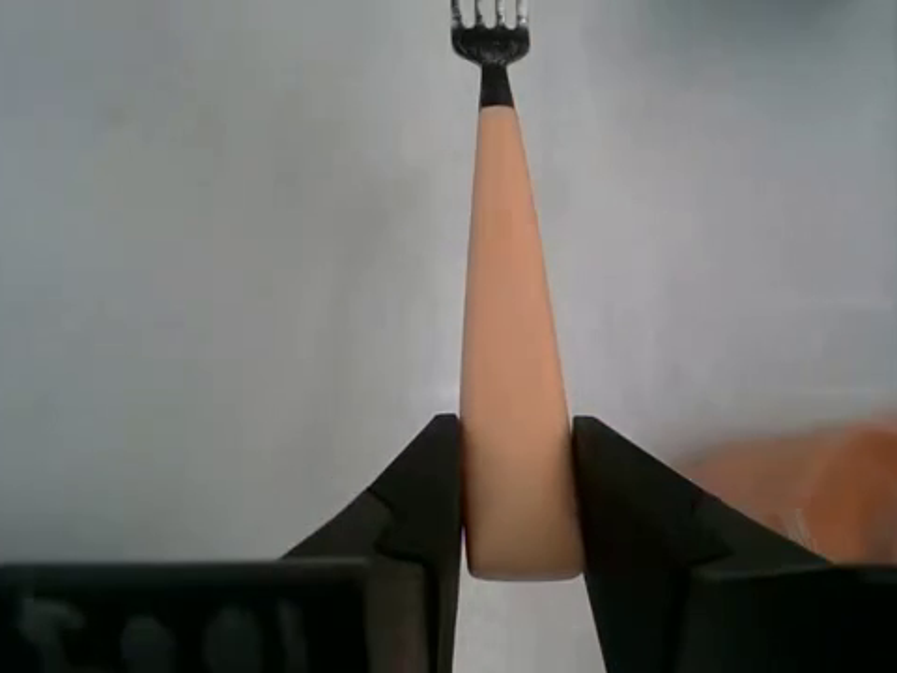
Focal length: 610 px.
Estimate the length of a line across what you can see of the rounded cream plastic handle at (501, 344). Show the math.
Actual size ≈ 1.7 cm
Edges: (464, 348), (555, 340)
Size in pixels = sqrt((555 - 464)^2 + (348 - 340)^2) = 91 px
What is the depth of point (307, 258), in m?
0.29
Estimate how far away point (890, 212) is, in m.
0.36
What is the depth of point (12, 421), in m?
0.26
